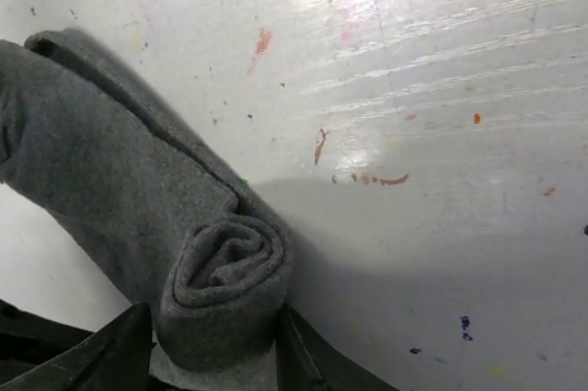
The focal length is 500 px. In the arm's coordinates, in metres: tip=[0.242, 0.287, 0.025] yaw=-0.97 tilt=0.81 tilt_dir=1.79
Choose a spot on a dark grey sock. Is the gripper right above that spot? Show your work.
Dark grey sock: at (226, 273)
Spot straight below the gripper: (211, 318)
Gap right in the picture ≈ 0.007 m
Gap up in the picture ≈ 0.021 m
Picture right, in the arm's axes = (cos(yaw), sin(yaw)) = (cos(-0.97), sin(-0.97)) = (0.565, -0.825)
Picture up, in the arm's axes = (-sin(yaw), cos(yaw)) = (0.825, 0.565)
Move = gap right × picture right + gap up × picture up = 0.007 × (0.565, -0.825) + 0.021 × (0.825, 0.565) = (0.021, 0.006) m
Target = tip + move = (0.242, 0.287) + (0.021, 0.006) = (0.263, 0.293) m
Length of the move = √(0.021² + 0.006²) = 0.022 m
Lined up (within 0.02 m)? 0.022 ≥ 0.02, so no
